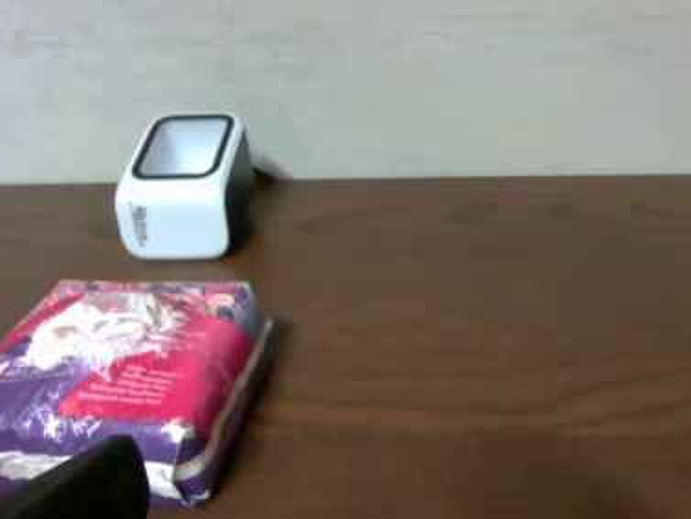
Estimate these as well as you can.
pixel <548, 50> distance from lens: 52 centimeters
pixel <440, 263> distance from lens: 46 centimeters
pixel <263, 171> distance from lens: 63 centimeters
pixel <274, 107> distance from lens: 59 centimeters
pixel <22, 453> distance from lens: 28 centimeters
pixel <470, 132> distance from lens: 57 centimeters
